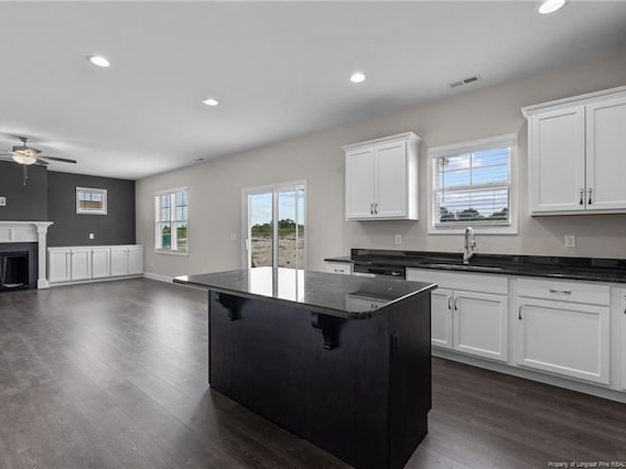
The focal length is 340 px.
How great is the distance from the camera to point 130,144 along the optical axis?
18.6 feet

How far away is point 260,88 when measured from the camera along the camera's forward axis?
3.53m

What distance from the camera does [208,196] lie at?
6933 mm

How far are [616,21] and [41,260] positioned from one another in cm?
938

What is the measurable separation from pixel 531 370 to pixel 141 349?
11.9 ft

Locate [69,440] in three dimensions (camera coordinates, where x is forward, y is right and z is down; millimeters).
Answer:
(2025, -1443, 1228)

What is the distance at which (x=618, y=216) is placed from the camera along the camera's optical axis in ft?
9.22

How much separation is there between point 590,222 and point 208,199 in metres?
6.07

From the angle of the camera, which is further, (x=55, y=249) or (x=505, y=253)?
(x=55, y=249)

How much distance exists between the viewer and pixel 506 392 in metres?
2.63

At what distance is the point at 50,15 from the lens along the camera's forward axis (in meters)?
2.37

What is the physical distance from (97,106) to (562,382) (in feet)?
17.7

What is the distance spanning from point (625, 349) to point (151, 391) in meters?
3.48

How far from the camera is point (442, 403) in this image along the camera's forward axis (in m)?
2.47

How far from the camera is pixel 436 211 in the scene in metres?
3.87

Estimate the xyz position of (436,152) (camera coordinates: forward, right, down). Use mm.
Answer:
(3825, 1398, -925)

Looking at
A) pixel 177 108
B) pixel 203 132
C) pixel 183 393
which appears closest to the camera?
pixel 183 393

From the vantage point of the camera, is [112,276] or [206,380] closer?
[206,380]

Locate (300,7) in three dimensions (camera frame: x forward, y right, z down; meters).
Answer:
(2.28, -0.08, -1.53)

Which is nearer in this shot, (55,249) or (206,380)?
(206,380)

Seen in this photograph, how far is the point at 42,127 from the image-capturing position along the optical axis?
4708 mm

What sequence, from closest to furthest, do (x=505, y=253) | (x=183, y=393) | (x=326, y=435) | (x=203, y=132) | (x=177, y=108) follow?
(x=326, y=435), (x=183, y=393), (x=505, y=253), (x=177, y=108), (x=203, y=132)

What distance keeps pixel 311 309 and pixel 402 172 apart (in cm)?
262
